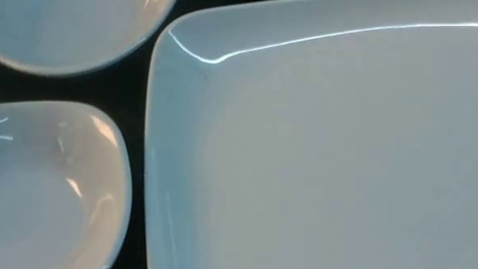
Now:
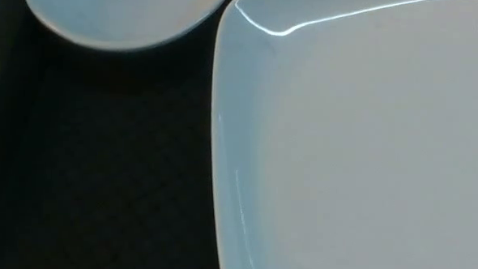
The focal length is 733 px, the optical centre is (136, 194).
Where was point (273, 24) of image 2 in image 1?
[206, 52]
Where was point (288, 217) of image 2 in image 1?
[218, 242]
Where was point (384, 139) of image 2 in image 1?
[312, 167]
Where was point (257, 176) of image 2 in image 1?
[188, 201]
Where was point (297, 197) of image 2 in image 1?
[227, 222]
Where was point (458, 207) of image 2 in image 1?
[381, 234]
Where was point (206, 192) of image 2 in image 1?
[139, 216]
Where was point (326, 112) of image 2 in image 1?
[256, 139]
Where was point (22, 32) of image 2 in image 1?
out of view
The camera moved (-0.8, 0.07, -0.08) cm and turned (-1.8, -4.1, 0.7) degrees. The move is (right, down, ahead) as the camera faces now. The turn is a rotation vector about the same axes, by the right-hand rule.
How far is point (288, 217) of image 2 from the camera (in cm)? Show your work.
In image 1: (218, 242)
Lens distortion: small
Corrected for the turn = (218, 242) rotated by (1.8, 4.1, -0.7) degrees = (272, 218)
Disparity in x = 272 - 288 = -16 px
Pixels from centre = 272 - 136 = 136 px
Depth = (focal length * move right - pixels from centre * move ahead) / disparity = (733 * (-0.8) - 136 * (-0.08)) / (-16) = (-586.4 - (-10.88)) / (-16) = -575.52 / (-16) = 36.0 cm
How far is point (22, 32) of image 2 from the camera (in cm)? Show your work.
In image 1: out of view, so can't triangulate
Depth ≈ 45.0 cm
